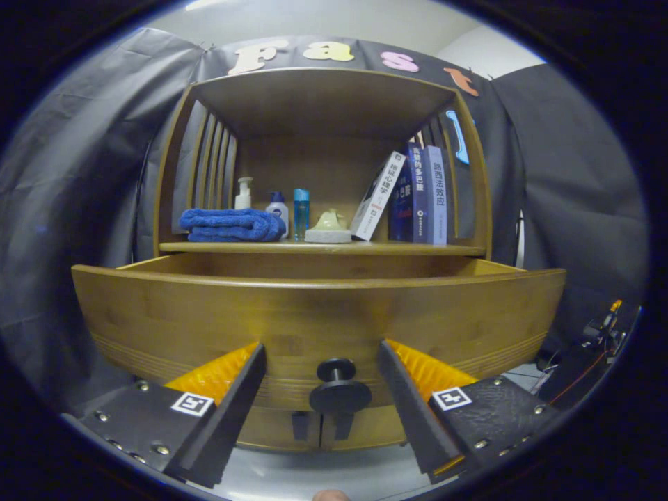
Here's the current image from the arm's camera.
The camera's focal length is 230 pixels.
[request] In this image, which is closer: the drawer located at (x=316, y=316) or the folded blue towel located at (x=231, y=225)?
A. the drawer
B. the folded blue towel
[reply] A
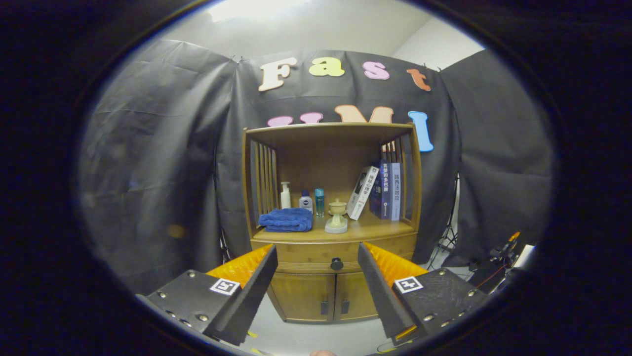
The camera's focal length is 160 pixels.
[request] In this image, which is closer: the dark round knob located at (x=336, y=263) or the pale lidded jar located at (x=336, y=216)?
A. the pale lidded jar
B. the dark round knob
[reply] B
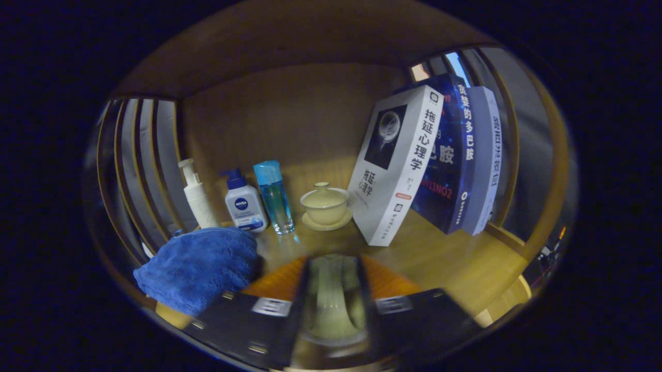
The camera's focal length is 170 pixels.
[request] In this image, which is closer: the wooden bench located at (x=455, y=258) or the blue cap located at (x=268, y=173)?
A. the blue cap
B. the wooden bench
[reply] B
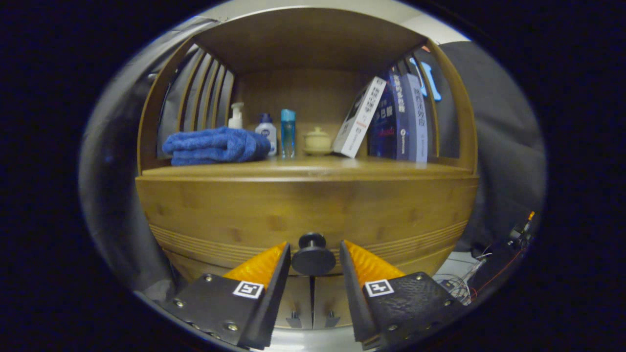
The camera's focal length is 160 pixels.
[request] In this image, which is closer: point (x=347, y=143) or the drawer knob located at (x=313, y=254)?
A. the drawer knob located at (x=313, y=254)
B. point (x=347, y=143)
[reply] A
